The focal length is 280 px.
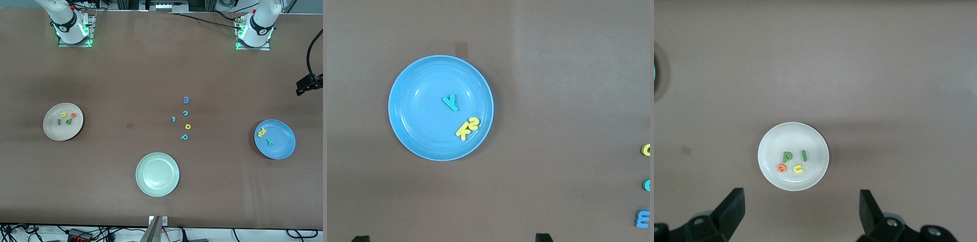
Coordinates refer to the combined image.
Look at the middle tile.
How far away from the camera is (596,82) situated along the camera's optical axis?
21.82 inches

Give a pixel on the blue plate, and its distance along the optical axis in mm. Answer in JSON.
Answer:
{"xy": [418, 118], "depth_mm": 537}

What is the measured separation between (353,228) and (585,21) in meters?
0.620

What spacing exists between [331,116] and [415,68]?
197mm

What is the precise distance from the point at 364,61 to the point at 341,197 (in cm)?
28.1

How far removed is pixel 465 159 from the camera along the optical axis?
55.3cm

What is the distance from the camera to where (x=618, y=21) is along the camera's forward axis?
54.7 centimetres

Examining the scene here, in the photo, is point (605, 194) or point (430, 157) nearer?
point (430, 157)

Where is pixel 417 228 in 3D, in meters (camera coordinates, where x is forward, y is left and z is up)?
(0.561, 0.147, -0.223)

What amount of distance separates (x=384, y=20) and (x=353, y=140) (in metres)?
0.241

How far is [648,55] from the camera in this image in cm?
55.5

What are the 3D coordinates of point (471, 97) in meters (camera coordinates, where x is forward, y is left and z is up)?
(0.538, 0.033, 0.045)

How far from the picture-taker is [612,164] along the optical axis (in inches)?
22.43

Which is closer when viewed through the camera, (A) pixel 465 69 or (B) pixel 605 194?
(A) pixel 465 69

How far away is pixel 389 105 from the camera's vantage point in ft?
1.677

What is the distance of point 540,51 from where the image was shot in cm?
54.4

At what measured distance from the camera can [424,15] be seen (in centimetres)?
52.6

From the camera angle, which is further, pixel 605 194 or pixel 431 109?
pixel 605 194
